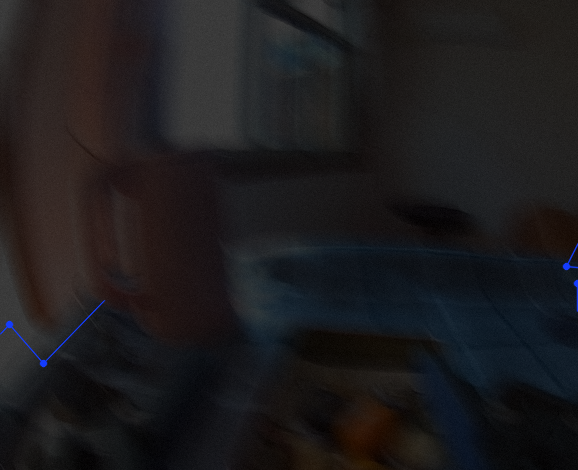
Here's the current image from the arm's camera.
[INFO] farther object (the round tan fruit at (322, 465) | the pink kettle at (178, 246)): pink kettle
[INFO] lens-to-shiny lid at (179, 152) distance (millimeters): 284
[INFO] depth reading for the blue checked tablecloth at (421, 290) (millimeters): 417
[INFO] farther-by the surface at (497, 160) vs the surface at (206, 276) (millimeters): 1635
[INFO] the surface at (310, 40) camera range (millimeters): 1689
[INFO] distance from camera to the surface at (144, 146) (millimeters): 946
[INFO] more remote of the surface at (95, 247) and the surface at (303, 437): surface at (95, 247)
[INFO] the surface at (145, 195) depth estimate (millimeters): 288
